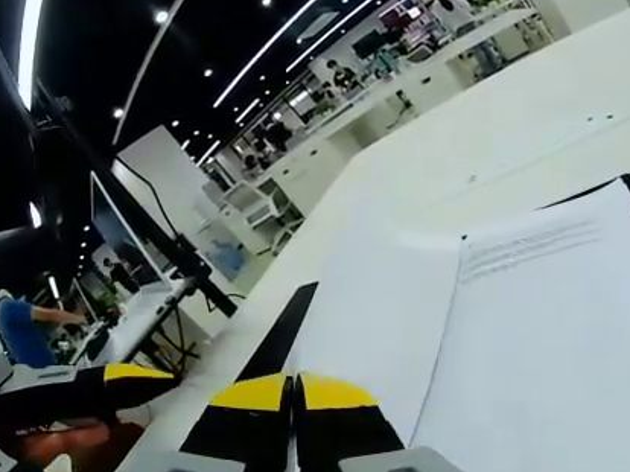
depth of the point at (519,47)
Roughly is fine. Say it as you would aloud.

One hundred twenty-nine inches.

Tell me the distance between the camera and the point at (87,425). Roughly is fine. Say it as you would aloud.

Six inches.

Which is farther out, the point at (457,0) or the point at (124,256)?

The point at (457,0).

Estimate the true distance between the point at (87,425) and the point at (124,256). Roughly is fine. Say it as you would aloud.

Twenty-one inches.

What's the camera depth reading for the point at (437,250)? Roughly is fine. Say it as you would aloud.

Thirteen inches.

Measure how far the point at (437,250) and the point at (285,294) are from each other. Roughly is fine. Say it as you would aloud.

Eleven inches.

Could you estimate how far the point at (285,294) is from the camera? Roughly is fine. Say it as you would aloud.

Twenty-one inches.

